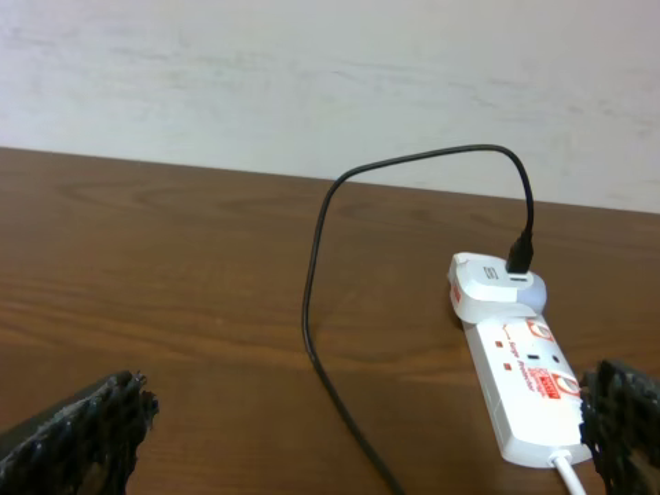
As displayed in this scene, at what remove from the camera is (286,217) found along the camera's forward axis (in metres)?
0.52

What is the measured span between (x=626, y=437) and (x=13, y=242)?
513mm

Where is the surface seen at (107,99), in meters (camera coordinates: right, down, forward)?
(-0.288, -0.192, 0.592)

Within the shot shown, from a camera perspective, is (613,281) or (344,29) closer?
(613,281)

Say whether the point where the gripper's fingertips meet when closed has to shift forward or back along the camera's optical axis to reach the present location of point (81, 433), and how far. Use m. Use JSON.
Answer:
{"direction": "back", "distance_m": 0.020}

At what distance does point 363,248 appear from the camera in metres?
0.47

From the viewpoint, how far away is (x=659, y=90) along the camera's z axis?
533 millimetres

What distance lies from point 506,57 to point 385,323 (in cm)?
37.6

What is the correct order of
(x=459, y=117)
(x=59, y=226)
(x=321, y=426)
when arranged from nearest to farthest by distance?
(x=321, y=426)
(x=59, y=226)
(x=459, y=117)

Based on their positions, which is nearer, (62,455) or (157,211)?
(62,455)

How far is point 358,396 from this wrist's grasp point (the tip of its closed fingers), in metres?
0.22

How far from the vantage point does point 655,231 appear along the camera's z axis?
0.55 meters

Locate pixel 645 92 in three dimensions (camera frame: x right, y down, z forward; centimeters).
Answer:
(39.9, -19.6, 53.6)

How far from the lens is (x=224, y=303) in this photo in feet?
1.25

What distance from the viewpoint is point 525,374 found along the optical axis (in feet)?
0.98

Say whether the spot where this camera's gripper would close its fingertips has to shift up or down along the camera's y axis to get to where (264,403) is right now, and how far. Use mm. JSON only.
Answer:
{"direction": "down", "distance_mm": 68}

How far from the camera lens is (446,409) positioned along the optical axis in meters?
0.30

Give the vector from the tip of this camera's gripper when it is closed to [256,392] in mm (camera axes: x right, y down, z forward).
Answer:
(-54, 63, 208)

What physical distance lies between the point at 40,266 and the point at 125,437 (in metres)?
0.40

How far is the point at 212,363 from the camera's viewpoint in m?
0.32

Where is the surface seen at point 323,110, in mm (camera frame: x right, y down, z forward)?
(-7, -177, 579)

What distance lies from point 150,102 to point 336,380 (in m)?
0.46

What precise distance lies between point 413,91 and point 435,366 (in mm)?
367

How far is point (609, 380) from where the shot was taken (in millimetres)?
82

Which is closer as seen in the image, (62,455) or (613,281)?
(62,455)

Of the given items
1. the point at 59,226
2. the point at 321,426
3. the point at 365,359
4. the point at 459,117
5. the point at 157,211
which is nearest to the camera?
the point at 321,426

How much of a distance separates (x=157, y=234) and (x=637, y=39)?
59.4 centimetres
